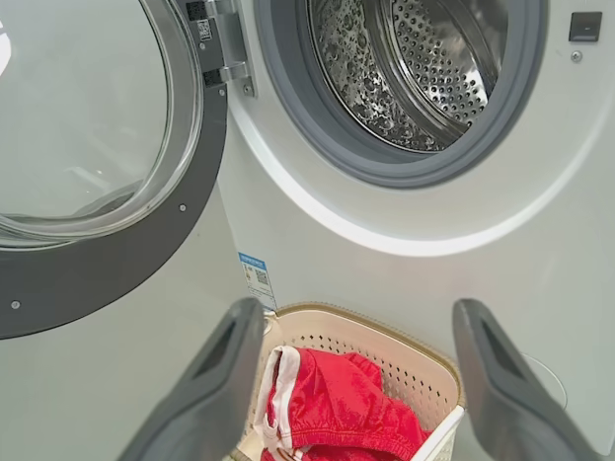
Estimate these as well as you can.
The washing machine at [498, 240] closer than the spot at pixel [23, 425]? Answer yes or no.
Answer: Yes.
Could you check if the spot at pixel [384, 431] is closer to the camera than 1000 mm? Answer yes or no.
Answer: Yes.
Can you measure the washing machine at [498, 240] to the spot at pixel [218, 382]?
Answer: ~426 mm.
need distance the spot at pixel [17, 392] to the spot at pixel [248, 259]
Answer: ~416 mm.
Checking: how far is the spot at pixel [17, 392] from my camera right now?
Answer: ~763 mm.
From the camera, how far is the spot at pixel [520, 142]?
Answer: ~419 mm.
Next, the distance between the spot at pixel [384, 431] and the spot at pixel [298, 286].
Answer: ~271 mm.
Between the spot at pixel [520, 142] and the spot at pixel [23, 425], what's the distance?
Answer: ~745 mm.
